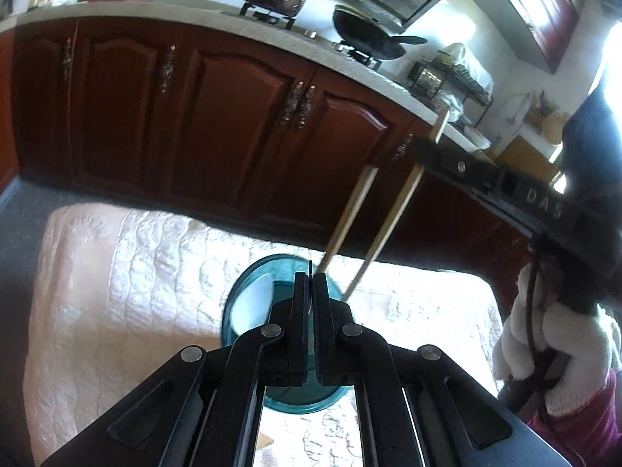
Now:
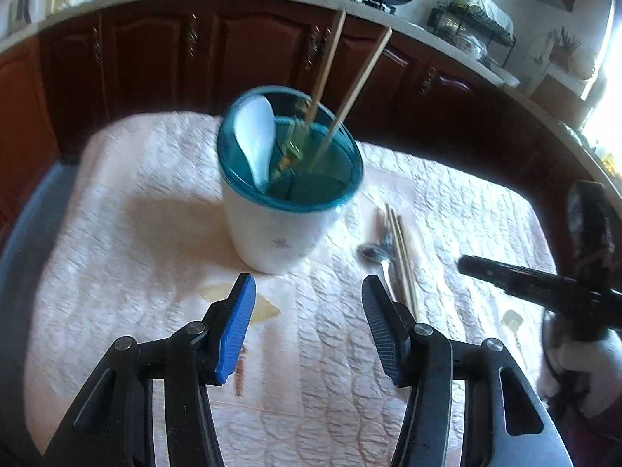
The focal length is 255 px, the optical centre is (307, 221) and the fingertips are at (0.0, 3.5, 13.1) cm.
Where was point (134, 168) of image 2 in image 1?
[106, 289]
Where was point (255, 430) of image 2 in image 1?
out of view
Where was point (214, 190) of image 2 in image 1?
[197, 321]
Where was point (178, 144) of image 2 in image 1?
[152, 262]
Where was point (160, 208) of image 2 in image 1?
[142, 342]
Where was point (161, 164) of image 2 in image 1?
[135, 286]
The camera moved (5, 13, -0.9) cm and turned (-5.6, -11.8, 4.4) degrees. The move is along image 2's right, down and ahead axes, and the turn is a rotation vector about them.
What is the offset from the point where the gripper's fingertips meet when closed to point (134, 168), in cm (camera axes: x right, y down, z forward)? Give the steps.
Match in image 1: (106, 289)
Lens distortion: too large to triangulate
Estimated depth: about 25.7 cm
Right of the camera: about -21.2 cm
Down from the camera: about -6.5 cm
From the fingertips = (right, down, depth) - fingertips = (-21.2, -6.5, 25.7) - (0.0, 3.5, 13.1) = (-21.2, -10.0, 12.6) cm
Would closing now pinch that exact spot? no
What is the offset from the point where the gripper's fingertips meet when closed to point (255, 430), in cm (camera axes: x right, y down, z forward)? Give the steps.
Match in image 1: out of view, so can't triangulate
Estimated depth: about 15.0 cm
Right of the camera: about -4.1 cm
Down from the camera: about 16.7 cm
From the fingertips = (right, down, depth) - fingertips = (-4.1, 16.7, 15.0) - (0.0, 3.5, 13.1) = (-4.1, 13.2, 1.9) cm
Would closing now pinch that exact spot? no
